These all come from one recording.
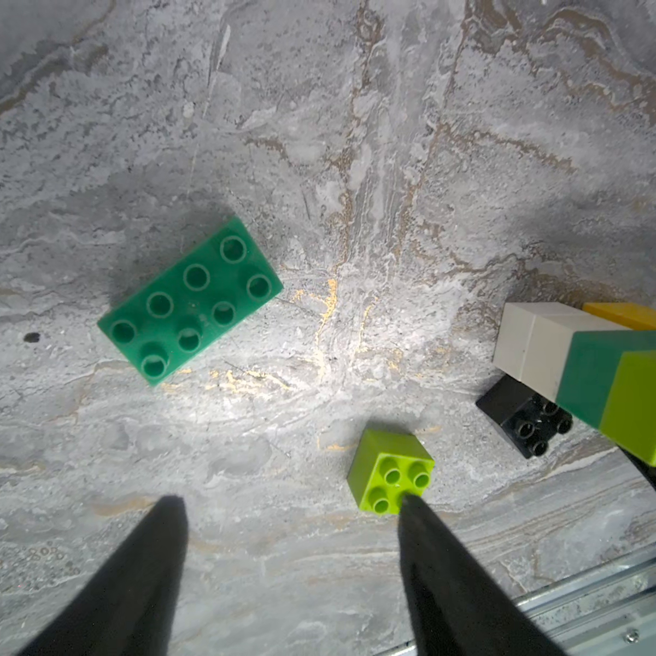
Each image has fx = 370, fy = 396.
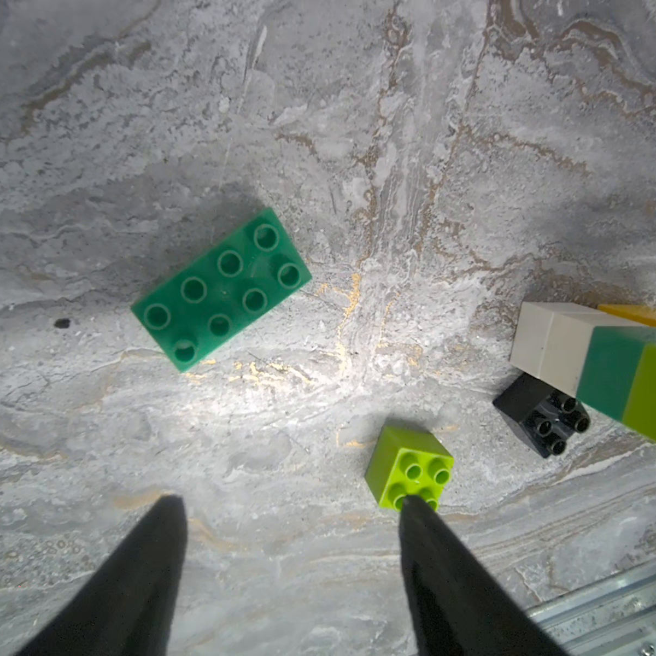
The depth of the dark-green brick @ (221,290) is 14.0 cm.
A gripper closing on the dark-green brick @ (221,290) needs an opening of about 3.1 cm.
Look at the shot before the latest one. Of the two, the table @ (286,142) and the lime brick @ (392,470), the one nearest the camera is the table.
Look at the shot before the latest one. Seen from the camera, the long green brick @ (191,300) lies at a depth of 13.7 cm.
